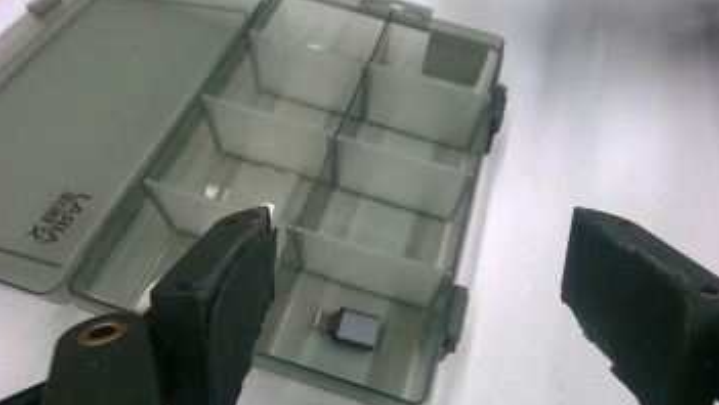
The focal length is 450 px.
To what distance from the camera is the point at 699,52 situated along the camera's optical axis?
0.310 metres

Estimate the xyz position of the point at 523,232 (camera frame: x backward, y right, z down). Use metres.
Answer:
(-0.227, 0.086, 0.015)

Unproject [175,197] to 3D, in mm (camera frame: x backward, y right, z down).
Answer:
(-182, -74, -2)

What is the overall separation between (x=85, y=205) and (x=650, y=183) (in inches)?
11.60

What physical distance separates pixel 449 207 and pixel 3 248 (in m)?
0.195

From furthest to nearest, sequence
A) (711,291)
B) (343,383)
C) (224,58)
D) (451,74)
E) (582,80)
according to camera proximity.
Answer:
1. (582,80)
2. (451,74)
3. (224,58)
4. (343,383)
5. (711,291)

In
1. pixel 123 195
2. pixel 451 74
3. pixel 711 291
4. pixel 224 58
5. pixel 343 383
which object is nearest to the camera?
pixel 711 291

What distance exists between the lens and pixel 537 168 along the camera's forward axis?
0.814 ft

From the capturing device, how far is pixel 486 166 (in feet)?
0.810

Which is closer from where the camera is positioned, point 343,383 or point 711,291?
point 711,291

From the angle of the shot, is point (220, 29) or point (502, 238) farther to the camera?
point (220, 29)

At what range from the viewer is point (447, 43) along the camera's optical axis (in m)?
0.251

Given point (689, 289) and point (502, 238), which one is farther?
point (502, 238)

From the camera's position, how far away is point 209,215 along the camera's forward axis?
187mm

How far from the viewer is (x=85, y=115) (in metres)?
0.242

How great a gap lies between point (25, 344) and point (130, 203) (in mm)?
73

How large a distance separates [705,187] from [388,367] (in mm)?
217

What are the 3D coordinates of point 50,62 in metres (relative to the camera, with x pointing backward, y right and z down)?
(-0.258, -0.174, -0.079)

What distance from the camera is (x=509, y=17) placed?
313 millimetres

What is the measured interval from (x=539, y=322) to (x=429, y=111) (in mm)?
119

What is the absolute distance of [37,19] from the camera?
272 millimetres

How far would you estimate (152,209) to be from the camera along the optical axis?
0.707 feet

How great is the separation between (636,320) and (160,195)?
0.561 ft
